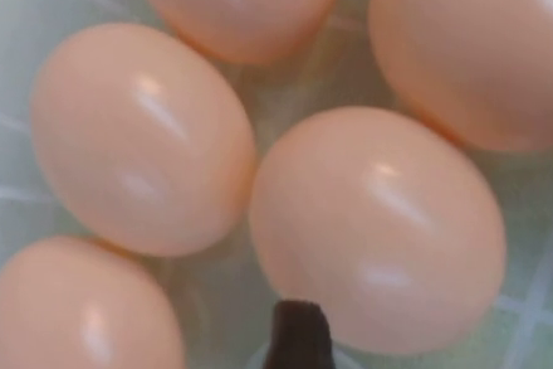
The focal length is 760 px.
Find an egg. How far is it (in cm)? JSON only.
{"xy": [376, 229], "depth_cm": 12.6}
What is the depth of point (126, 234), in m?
0.15
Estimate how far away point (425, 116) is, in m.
0.14
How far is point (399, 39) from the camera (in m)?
0.13
